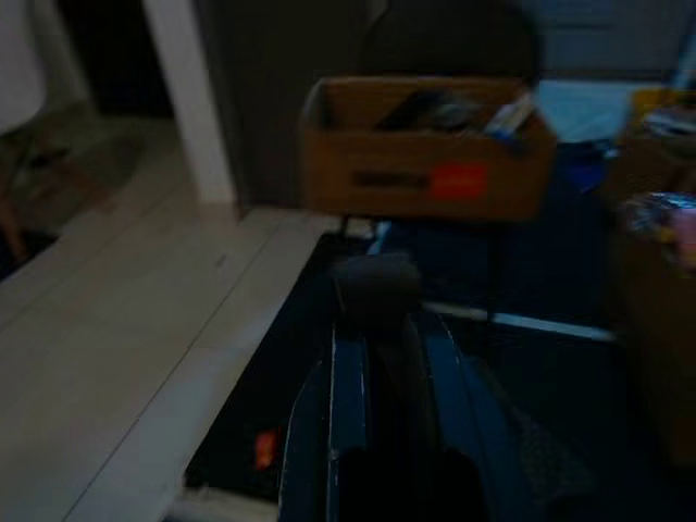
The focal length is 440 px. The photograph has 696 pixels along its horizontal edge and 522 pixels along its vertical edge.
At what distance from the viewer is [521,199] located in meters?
0.786

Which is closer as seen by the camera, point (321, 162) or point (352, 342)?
point (352, 342)

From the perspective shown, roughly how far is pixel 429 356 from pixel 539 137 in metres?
0.739

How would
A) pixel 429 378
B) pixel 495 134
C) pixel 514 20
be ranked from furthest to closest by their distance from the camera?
1. pixel 514 20
2. pixel 495 134
3. pixel 429 378

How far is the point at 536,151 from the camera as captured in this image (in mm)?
729

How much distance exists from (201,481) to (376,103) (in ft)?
2.779

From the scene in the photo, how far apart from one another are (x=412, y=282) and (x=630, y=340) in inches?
42.55

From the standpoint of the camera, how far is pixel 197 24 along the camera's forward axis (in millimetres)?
1204

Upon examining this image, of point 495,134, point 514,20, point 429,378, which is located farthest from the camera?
point 514,20

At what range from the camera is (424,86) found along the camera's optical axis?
3.086 ft

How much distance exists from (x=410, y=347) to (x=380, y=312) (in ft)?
0.036

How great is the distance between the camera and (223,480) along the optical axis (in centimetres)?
83.9

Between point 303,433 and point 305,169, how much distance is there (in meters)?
0.758

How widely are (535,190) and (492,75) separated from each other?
324 millimetres

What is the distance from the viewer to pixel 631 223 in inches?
35.33

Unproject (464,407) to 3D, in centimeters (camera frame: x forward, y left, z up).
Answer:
(7.1, -1.9, -2.4)

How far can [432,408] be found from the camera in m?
0.071

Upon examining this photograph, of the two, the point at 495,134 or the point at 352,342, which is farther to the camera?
the point at 495,134

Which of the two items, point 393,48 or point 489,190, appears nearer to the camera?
point 489,190

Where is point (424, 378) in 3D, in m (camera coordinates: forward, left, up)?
(0.077, -0.013, -0.021)

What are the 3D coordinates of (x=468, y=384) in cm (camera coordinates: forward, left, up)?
(7.4, -2.0, -2.2)

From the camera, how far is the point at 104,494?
86.3cm

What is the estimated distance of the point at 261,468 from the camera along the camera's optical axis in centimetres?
85.1
